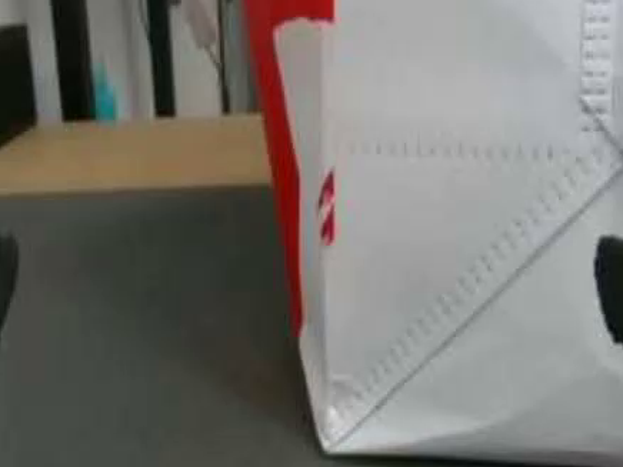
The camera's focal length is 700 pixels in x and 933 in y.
Tell me how far into the scene the spot at [466, 382] sits, measured from the camera. Answer in centimetres. -> It's about 29.7 centimeters away.
Tell me how far into the scene the spot at [25, 186] sits, measured from the camera. Answer in centimetres. -> It's about 64.5 centimeters away.
Tell me how far into the scene the spot at [30, 126] sits, measured from the camera. Answer in centimetres. -> It's about 85.8 centimeters away.
Tell me how far into the scene the spot at [330, 113] sits, measured from the camera. Answer in centimetres. -> It's about 28.7 centimeters away.
